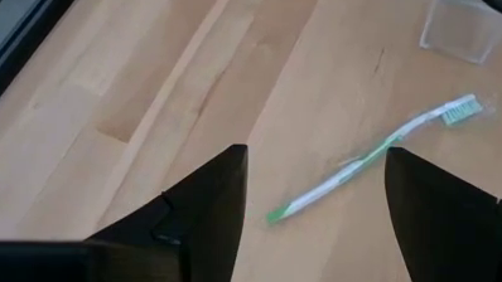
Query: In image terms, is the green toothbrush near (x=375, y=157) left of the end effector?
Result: nope
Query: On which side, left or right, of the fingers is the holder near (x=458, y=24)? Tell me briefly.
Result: Pretty sure it's right.
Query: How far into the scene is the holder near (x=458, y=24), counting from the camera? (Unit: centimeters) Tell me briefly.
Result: Its depth is about 35.3 cm.
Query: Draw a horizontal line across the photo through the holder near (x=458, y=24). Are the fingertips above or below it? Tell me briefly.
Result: In the photo, the fingertips are below the holder near (x=458, y=24).
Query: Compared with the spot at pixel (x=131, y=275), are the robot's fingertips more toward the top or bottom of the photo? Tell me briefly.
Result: The robot's fingertips are closer to the top edge than the spot at pixel (x=131, y=275).
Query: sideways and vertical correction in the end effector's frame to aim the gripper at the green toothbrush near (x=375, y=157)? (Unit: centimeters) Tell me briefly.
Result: You'd move 6.4 cm to the right and 9.8 cm down.
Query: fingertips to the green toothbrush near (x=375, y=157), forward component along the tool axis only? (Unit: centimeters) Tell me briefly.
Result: Still 17.9 cm.
